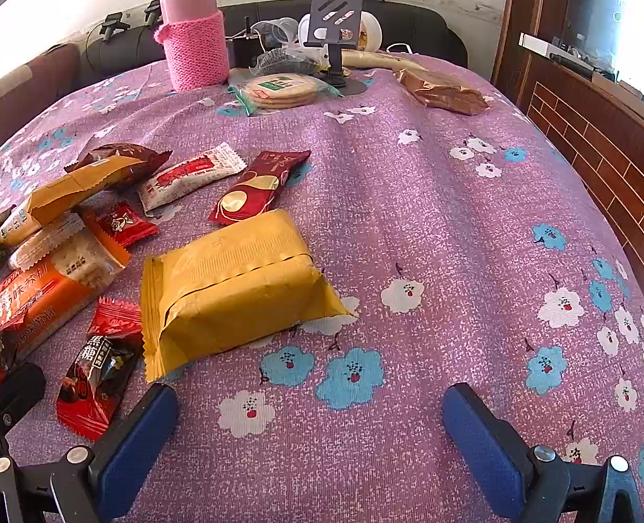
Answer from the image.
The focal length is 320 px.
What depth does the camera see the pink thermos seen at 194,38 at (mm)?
289 mm
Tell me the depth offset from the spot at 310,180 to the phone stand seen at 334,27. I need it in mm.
101 mm
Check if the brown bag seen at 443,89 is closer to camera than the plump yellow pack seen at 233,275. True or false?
false
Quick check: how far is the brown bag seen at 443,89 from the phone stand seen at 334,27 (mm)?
140 mm
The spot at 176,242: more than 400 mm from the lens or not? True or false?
false
